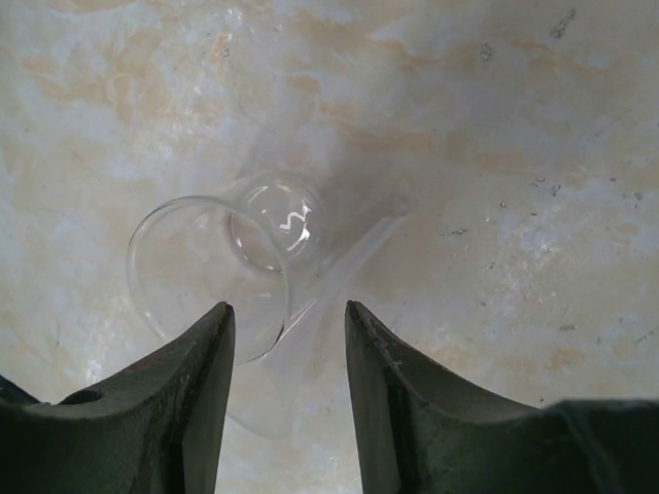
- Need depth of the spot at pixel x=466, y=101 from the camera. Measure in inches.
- 6.8 in
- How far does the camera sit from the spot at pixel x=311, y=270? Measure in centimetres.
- 20.6 cm
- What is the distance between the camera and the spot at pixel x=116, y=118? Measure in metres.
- 0.203 m
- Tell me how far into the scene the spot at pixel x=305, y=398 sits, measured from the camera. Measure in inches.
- 9.0 in
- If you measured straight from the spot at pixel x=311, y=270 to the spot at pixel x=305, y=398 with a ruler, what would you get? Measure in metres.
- 0.071 m
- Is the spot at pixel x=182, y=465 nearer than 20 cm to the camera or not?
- Yes
